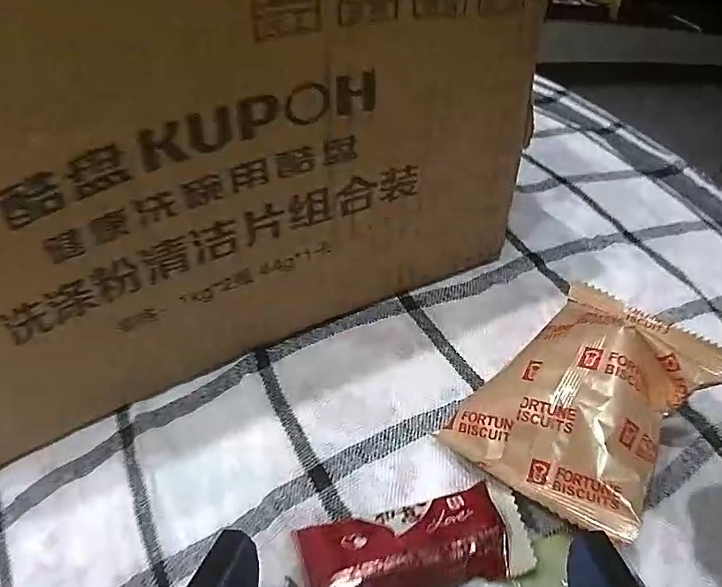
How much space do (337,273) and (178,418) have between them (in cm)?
7.2

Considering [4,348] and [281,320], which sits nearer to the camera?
[4,348]

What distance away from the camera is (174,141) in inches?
4.98

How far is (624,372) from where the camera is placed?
0.440 ft

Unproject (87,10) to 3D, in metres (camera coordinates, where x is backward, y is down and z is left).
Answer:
(-0.095, -0.063, 0.059)

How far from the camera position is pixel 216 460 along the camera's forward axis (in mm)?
160

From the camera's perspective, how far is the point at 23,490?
153 millimetres

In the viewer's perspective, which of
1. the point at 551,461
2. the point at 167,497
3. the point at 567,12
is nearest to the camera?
the point at 551,461

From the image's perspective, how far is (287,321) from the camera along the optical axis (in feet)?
0.616

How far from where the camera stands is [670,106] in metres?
2.197

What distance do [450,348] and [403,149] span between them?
71 mm

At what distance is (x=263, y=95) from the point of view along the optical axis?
130 millimetres

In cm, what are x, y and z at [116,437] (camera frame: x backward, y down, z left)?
(-16.8, 4.5, 8.5)

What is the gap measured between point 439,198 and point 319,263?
4.6 centimetres

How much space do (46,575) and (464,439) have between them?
0.449 feet

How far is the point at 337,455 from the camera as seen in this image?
0.159 metres

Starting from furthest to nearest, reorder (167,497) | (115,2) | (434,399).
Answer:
(434,399)
(167,497)
(115,2)

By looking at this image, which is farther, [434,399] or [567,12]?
[567,12]

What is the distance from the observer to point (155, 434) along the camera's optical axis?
0.550ft

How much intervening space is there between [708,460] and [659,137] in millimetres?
2181

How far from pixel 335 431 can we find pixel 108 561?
8.2cm

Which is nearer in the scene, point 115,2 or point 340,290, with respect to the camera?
point 115,2

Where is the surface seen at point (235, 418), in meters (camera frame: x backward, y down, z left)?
(-0.171, 0.040, 0.041)
